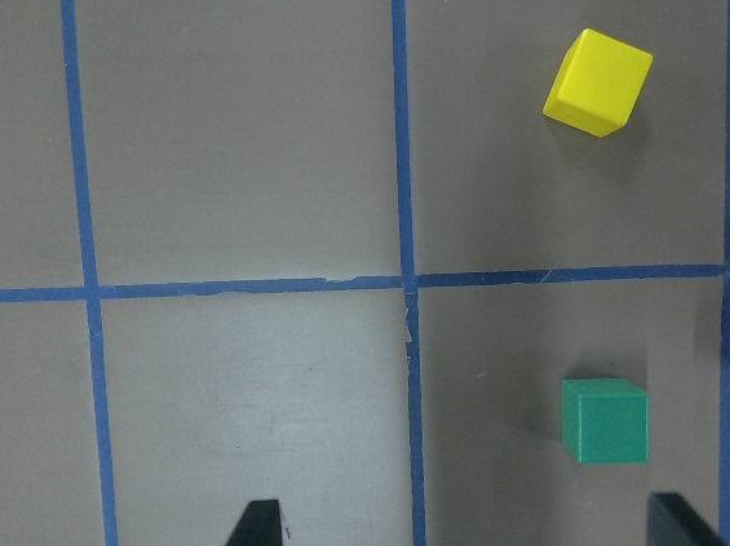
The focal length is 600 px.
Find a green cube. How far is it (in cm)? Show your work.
Pixel: (604, 409)
Opposite edges: (562, 421), (647, 421)
Span in pixels = 647 - 562 = 85 px
Physical span ≈ 6.1 cm
Distance = focal length × physical span / span in pixels = 600 × 6.1 / 85 = 43.1 cm
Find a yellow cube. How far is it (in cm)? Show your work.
Pixel: (604, 72)
Opposite edges: (579, 128), (616, 40)
Span in pixels = √((616 - 579)² + (128 - 40)²) = 95 px
Physical span ≈ 6.1 cm
Distance = focal length × physical span / span in pixels = 600 × 6.1 / 95 = 38.5 cm
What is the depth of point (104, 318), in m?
0.45
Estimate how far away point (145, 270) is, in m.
0.45
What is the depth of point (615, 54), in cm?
38.7
